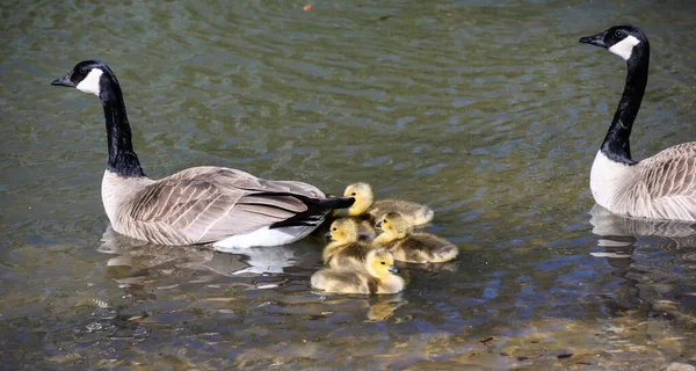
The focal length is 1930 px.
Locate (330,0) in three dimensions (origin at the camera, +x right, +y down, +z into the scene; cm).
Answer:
(-26, -271, 2828)

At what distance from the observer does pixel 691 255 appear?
47.9 feet

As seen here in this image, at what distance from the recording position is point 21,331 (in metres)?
12.9

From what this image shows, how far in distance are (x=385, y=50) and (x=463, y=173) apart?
6.82 metres

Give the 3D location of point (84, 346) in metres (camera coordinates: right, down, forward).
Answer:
(-1.69, 1.03, 12.37)

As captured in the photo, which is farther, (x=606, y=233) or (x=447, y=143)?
(x=447, y=143)

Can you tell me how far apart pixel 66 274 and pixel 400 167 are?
491cm

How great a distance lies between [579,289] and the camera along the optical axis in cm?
1348

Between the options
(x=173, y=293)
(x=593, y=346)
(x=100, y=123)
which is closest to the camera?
(x=593, y=346)

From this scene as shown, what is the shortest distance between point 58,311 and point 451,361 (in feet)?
10.8

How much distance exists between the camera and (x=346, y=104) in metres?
21.9

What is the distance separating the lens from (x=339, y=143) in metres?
20.0

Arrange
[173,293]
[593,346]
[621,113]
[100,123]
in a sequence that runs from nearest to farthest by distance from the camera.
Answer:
[593,346]
[173,293]
[621,113]
[100,123]

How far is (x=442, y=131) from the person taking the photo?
20406 millimetres

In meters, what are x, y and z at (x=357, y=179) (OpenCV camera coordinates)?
(0.09, -0.06, 18.33)

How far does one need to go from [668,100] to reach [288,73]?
15.7ft

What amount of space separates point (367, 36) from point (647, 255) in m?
11.6

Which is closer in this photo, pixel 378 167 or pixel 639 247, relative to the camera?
pixel 639 247

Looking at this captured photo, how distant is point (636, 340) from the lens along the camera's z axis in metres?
11.9

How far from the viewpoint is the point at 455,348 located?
11828 millimetres

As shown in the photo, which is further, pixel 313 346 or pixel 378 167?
pixel 378 167

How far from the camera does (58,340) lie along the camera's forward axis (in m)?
12.6

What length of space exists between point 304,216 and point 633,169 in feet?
11.9
